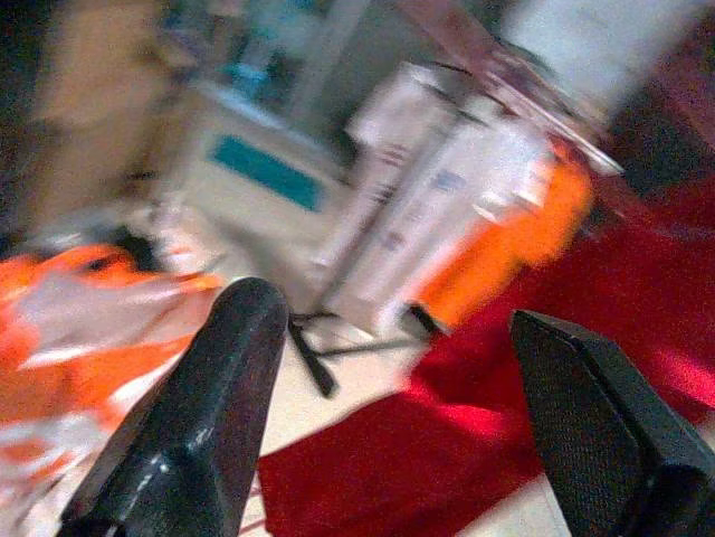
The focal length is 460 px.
What's nearer the camera in this picture, the spot at pixel (x=655, y=424) or the spot at pixel (x=432, y=113)?

The spot at pixel (x=655, y=424).

Which is the more distant of the spot at pixel (x=56, y=237) and the spot at pixel (x=522, y=140)?

The spot at pixel (x=522, y=140).

Estimate the camera's range to the spot at pixel (x=372, y=205).

Approx. 43.6 inches.

Tell me the distance from the viewpoint to the spot at pixel (x=198, y=285).

Approx. 30.6 inches.

Could you estimate how far the spot at pixel (x=437, y=170) is from the camera?

Approx. 42.4 inches.

how far away is the spot at pixel (x=432, y=113) from the spot at pixel (x=198, y=285)

Approx. 24.9 inches.

Give an estimate of the distance between the spot at pixel (x=56, y=237) and the spot at pixel (x=372, y=205).

Approx. 26.2 inches.

